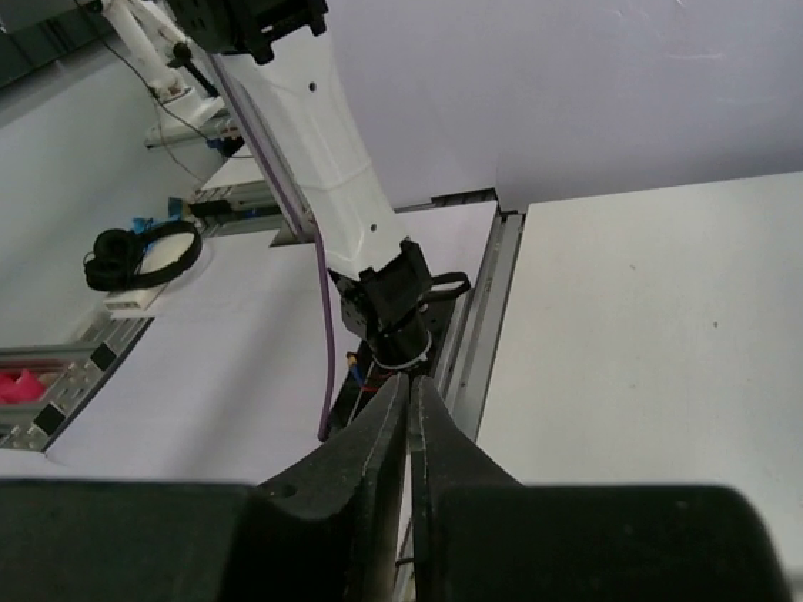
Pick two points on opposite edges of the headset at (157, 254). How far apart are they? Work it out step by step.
Physical span: about 17.8 cm
Opposite edges: (85, 264), (201, 249)
Span in the image = sqrt((201 - 85)^2 + (264 - 249)^2) = 117 px
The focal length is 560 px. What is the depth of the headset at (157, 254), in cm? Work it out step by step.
Depth = focal length * physical span / span in the image = 560 * 17.8 / 117 = 85.2 cm
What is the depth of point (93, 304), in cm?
101.8
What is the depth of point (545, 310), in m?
0.601
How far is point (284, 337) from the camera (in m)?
0.713
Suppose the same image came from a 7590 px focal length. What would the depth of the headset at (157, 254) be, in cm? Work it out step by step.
Depth = focal length * physical span / span in the image = 7590 * 17.8 / 117 = 1154.7 cm
